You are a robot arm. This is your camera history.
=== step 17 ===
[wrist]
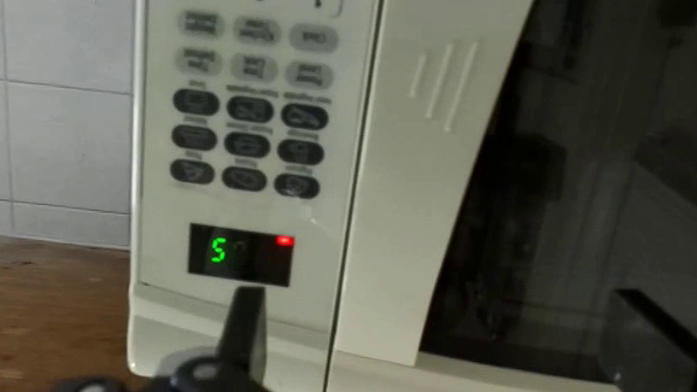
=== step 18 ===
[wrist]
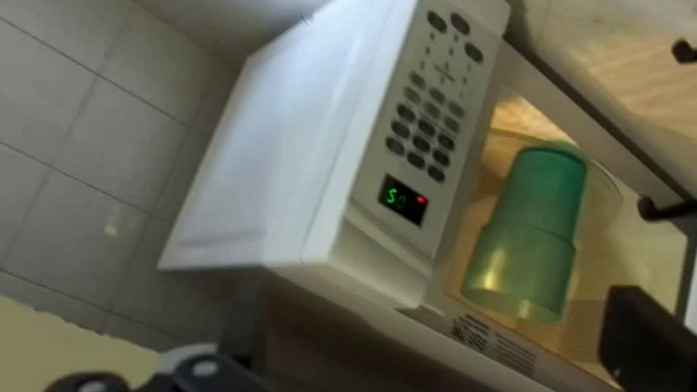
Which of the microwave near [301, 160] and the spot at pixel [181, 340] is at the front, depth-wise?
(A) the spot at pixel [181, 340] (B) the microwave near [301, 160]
B
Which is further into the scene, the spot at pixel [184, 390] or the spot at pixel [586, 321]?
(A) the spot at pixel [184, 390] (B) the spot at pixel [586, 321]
B
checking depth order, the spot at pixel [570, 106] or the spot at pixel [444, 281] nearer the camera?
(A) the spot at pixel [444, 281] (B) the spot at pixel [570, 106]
A
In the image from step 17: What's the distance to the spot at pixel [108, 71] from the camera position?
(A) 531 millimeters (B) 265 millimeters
A
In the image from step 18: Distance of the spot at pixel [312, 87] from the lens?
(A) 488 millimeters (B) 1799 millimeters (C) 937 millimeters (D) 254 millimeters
A
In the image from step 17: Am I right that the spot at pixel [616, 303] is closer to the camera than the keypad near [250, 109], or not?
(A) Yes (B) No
A
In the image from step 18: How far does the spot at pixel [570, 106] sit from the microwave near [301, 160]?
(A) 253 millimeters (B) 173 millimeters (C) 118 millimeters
A
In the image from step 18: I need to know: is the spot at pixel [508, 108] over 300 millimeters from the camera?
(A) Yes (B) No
A
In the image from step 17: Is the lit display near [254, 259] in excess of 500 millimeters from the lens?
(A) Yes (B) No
B
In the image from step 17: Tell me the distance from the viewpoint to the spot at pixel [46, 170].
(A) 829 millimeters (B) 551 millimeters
B
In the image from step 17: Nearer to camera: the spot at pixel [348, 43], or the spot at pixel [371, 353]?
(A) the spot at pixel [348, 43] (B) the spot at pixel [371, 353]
A
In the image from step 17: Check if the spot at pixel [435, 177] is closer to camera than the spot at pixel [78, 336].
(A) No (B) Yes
B
